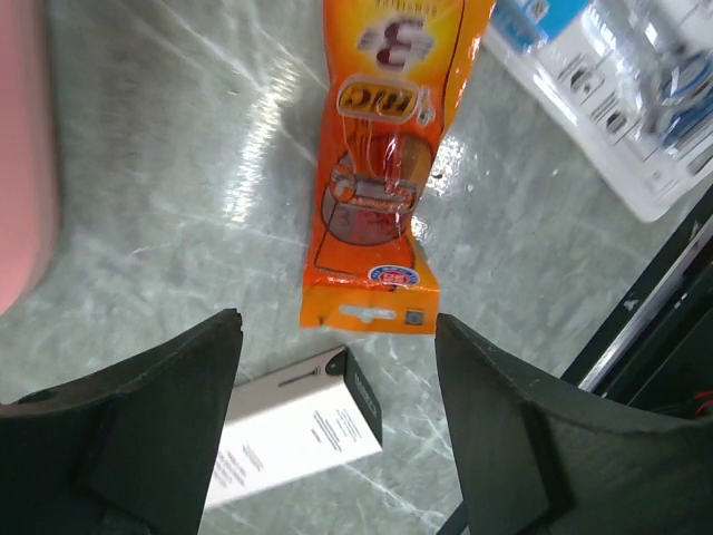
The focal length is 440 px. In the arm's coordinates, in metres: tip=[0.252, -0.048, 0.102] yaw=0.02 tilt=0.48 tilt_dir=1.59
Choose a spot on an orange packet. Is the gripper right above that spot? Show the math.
Orange packet: pixel (399, 55)
Where the gripper would land: (344, 253)
Offset right in the picture ≈ 0.022 m
Offset up in the picture ≈ 0.086 m
Picture right, in the arm's axes = (cos(yaw), sin(yaw)) = (cos(0.02), sin(0.02)) = (1.000, 0.020)
Picture up, in the arm's axes = (-sin(yaw), cos(yaw)) = (-0.020, 1.000)
Move = offset right * picture right + offset up * picture up = 0.022 * (1.000, 0.020) + 0.086 * (-0.020, 1.000) = (0.020, 0.086) m
Goal = tip + move = (0.252, -0.048) + (0.020, 0.086) = (0.272, 0.038) m
Distance to move = sqrt(0.020^2 + 0.086^2) = 0.088 m
Lined up (within 0.02 m)? 0.088 >= 0.02, so no
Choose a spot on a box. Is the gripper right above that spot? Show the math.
Box: pixel (303, 420)
Where the gripper would land: (344, 253)
Offset right in the picture ≈ -0.024 m
Offset up in the picture ≈ -0.101 m
Picture right, in the arm's axes = (cos(yaw), sin(yaw)) = (cos(0.02), sin(0.02)) = (1.000, 0.020)
Picture up, in the arm's axes = (-sin(yaw), cos(yaw)) = (-0.020, 1.000)
Move = offset right * picture right + offset up * picture up = -0.024 * (1.000, 0.020) + (-0.101) * (-0.020, 1.000) = (-0.022, -0.101) m
Goal = tip + move = (0.252, -0.048) + (-0.022, -0.101) = (0.230, -0.149) m
Distance to move = sqrt((-0.022)^2 + (-0.101)^2) = 0.103 m
Lined up (within 0.02 m)? 0.103 >= 0.02, so no
